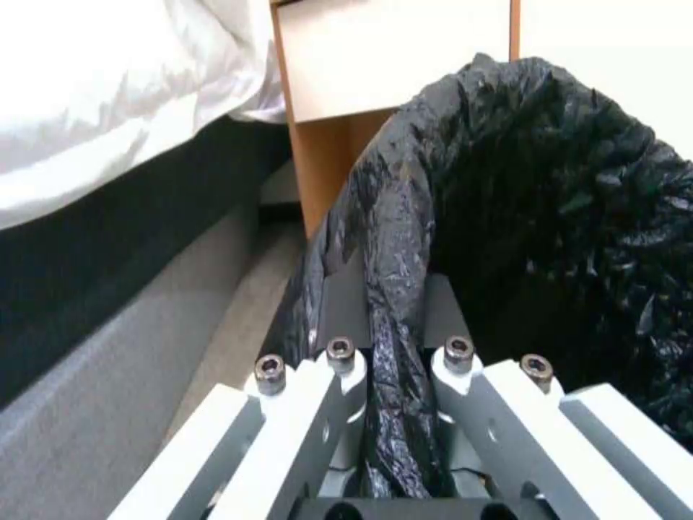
Q1. Is the surface at [73, 183] set back farther from the camera than the crinkly black bag at [393, 305]?
[A] No
[B] Yes
A1. B

Q2. Which is the far one, the surface at [175, 340] or the surface at [159, 44]?
[A] the surface at [175, 340]
[B] the surface at [159, 44]
A2. A

Q3. Give the 3D distance separating the surface at [175, 340] and the crinkly black bag at [393, 305].
[A] 55.3 cm
[B] 86.2 cm
[C] 35.4 cm
[D] 134.4 cm
A3. A

Q4. What depth would a depth sensor at the camera report for the surface at [66, 263]?
[A] 17.5 cm
[B] 157.5 cm
[C] 36.4 cm
[D] 75.7 cm
A4. C

Q5. The surface at [572, 94] — depth?
[A] 16.4 cm
[B] 26.2 cm
[C] 66.8 cm
[D] 41.8 cm
A5. A

